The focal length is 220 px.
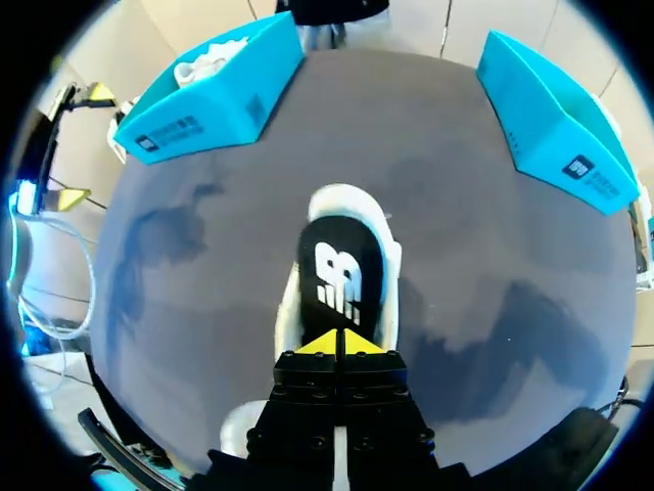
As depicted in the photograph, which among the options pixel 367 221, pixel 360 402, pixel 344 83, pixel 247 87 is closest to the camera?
pixel 360 402

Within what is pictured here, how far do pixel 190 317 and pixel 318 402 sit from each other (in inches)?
10.60

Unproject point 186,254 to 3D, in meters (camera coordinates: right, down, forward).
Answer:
(-0.229, 0.004, 0.259)

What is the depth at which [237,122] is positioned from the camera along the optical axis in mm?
241

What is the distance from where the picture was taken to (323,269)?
0.129m

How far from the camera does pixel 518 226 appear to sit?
215 mm

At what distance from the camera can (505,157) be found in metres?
0.238

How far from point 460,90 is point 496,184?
0.723 ft

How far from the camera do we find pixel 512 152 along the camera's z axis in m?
0.234

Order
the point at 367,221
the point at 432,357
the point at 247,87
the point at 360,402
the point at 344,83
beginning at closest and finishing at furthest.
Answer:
the point at 360,402, the point at 367,221, the point at 432,357, the point at 247,87, the point at 344,83

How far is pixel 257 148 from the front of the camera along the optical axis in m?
0.284

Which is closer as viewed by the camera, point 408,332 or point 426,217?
point 408,332

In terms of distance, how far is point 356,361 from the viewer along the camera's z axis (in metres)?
0.082

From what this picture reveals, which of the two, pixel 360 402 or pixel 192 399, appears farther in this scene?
pixel 192 399

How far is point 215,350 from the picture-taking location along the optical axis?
22.3 cm

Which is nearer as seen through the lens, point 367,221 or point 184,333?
point 367,221

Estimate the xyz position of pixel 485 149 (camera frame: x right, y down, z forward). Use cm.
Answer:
(21.7, -15.3, 24.4)

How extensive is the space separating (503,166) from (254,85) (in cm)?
39.0

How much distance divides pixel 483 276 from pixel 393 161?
0.590ft

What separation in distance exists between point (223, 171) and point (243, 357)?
26.9cm

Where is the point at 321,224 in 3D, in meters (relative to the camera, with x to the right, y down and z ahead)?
(-0.012, -0.016, 0.125)

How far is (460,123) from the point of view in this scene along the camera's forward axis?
25.9 centimetres

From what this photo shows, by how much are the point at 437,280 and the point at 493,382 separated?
0.511 feet
